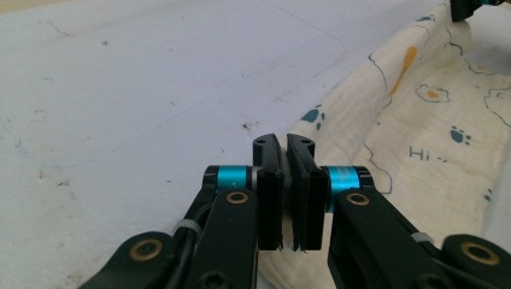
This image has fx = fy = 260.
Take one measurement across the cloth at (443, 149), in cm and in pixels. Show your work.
True span ≈ 12.6 cm
Edges: (363, 62), (489, 198)
Span in pixels = √((489 - 363)² + (198 - 62)²) = 185 px
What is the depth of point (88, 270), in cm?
12.1
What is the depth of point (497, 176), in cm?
18.8
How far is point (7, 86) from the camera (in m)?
0.19
